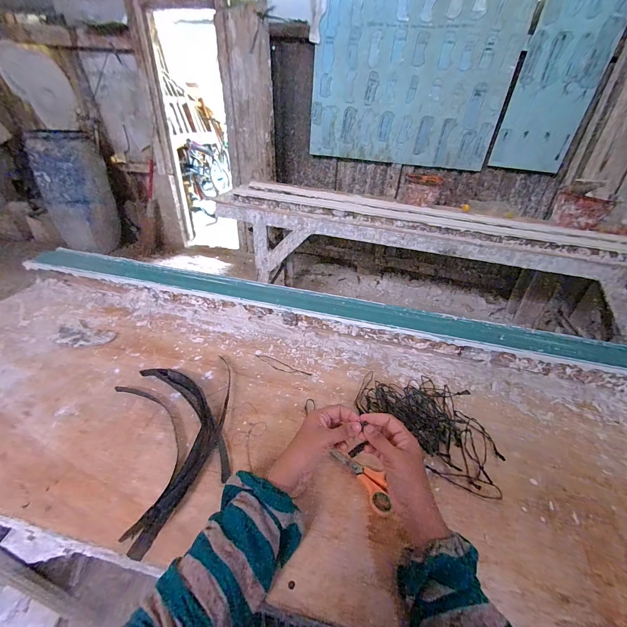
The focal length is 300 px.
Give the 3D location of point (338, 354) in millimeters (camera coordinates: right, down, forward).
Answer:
(55, 92, 659)

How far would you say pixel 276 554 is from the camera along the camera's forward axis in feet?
1.117

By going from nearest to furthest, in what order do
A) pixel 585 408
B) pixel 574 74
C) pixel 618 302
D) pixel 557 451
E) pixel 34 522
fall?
1. pixel 34 522
2. pixel 557 451
3. pixel 585 408
4. pixel 618 302
5. pixel 574 74

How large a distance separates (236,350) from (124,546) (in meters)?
0.356

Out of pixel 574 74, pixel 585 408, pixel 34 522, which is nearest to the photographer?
pixel 34 522

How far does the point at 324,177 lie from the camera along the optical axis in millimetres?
2341

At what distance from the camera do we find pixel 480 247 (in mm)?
1374

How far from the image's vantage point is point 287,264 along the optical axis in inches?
90.39

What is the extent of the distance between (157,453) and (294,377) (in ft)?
0.858

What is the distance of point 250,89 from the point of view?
1.946m

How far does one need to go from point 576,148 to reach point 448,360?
205.4cm

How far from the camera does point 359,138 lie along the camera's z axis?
2.083 m

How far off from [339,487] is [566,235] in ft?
5.122

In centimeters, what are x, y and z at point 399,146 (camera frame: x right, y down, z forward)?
(59.3, -115.0, 203.7)

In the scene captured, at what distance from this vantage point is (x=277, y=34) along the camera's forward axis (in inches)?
68.50

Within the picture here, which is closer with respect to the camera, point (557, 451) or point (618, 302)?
point (557, 451)

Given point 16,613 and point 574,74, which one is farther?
point 574,74

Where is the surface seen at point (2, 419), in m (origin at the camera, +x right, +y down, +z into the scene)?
(-0.499, 0.171, 0.476)

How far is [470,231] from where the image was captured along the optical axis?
138.4cm

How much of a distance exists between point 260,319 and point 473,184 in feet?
6.763

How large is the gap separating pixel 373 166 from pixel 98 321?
6.857 feet

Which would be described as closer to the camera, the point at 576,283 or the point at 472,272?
the point at 576,283

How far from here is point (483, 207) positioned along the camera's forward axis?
1.640 metres
